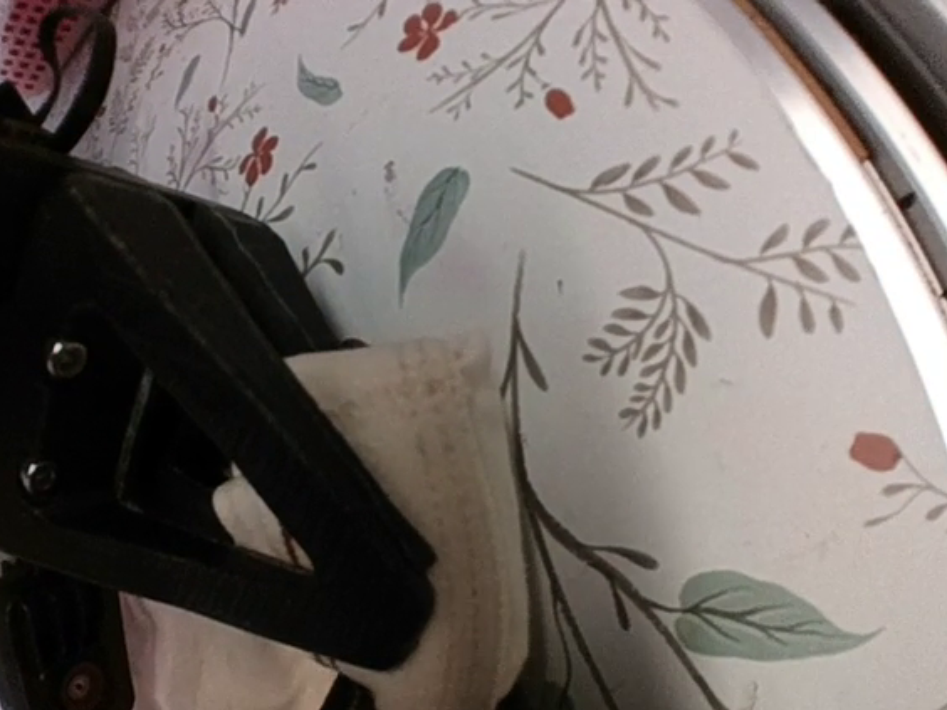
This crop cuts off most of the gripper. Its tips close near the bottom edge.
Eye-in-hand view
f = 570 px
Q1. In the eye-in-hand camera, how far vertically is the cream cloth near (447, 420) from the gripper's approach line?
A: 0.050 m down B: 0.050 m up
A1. B: 0.050 m up

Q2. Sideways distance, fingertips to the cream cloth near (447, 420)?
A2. 0.003 m right

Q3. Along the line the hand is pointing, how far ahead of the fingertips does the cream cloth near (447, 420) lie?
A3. 0.007 m

